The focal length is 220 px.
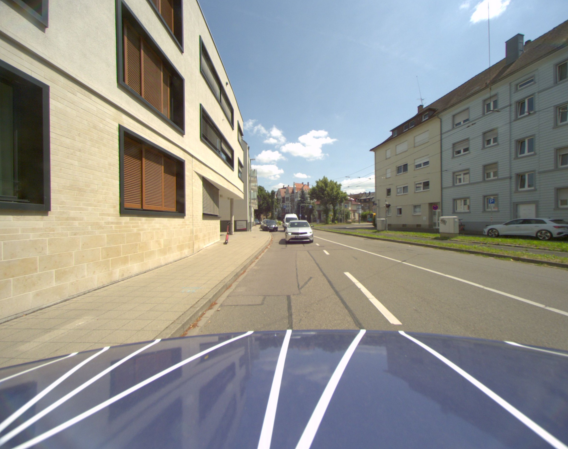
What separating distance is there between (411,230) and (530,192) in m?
11.7

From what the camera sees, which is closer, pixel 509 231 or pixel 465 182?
pixel 509 231

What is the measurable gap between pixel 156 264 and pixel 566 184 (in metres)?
25.7

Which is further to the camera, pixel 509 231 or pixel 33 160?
pixel 509 231

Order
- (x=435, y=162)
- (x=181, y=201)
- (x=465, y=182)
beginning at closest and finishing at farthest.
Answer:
(x=181, y=201) → (x=465, y=182) → (x=435, y=162)

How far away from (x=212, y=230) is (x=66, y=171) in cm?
853

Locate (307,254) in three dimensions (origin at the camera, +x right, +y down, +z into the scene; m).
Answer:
(1.11, 1.42, 10.48)

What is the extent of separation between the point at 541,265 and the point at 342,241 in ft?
32.3

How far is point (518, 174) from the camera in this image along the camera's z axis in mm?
17847

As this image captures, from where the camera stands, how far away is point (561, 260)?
821 centimetres

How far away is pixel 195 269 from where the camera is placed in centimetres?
695

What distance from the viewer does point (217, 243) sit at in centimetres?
1350

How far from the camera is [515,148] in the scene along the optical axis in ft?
59.0

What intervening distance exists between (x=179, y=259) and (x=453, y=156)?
92.9ft

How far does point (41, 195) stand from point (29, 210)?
0.29m

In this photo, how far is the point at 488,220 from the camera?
786 inches

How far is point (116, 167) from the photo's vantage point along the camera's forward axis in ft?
16.5

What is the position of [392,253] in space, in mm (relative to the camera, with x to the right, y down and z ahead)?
(5163, 1353, 10235)

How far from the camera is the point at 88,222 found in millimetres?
4410

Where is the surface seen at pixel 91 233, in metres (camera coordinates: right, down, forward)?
(-3.85, 0.17, 4.48)

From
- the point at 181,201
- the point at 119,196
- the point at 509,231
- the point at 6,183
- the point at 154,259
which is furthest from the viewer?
the point at 509,231

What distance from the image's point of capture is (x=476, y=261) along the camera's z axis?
25.7 feet

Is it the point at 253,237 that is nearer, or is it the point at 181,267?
the point at 181,267
